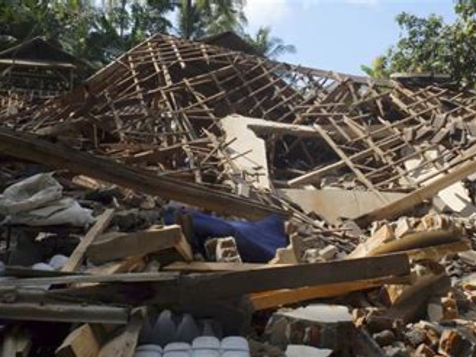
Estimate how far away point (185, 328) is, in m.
3.25
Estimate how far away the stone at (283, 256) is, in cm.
456.2
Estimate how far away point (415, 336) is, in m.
4.36
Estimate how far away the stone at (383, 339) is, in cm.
418.0
